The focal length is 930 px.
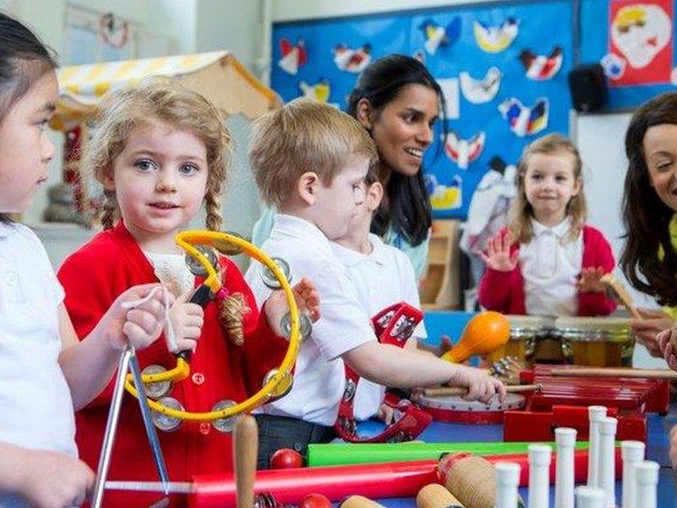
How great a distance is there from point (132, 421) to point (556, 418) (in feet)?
2.28

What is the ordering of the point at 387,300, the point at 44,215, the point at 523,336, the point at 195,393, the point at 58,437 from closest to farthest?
1. the point at 58,437
2. the point at 195,393
3. the point at 387,300
4. the point at 523,336
5. the point at 44,215

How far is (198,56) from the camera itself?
4366 millimetres

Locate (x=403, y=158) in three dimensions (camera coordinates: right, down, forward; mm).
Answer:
(174, -255, 2491)

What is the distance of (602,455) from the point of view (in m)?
1.03

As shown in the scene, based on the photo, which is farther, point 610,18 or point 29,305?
point 610,18

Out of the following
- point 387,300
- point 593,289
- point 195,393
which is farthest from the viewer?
point 593,289

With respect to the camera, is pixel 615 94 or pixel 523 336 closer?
pixel 523 336

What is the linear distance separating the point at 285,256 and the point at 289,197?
6.8 inches

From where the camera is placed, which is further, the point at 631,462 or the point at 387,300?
the point at 387,300

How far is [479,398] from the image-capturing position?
1689 mm

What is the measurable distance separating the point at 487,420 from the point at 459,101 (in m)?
3.80

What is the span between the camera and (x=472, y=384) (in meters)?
1.67

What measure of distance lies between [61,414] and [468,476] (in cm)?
49

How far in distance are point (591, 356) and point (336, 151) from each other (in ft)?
3.12

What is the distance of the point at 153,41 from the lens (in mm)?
5533

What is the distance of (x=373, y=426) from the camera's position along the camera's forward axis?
186cm

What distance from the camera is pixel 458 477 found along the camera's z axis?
3.65ft

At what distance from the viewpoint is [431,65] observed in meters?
5.47

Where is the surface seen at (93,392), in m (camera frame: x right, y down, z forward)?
(-0.32, 0.18, 1.23)

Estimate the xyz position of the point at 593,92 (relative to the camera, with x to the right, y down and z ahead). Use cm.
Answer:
(133, -84, 486)

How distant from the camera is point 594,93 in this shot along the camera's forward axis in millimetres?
4866

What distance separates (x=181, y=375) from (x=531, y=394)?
76 centimetres
